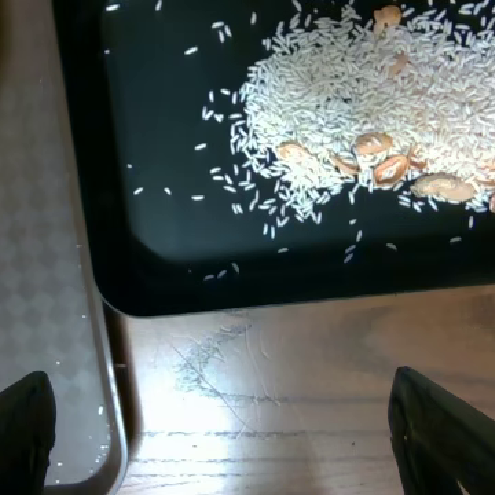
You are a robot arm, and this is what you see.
Compared with the jaws, the black tray at pixel (x=167, y=239) is off to the left.
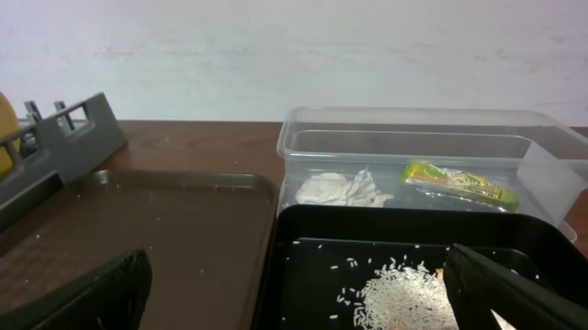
Compared with the jaws, the black tray at pixel (x=356, y=233) is off to the right.
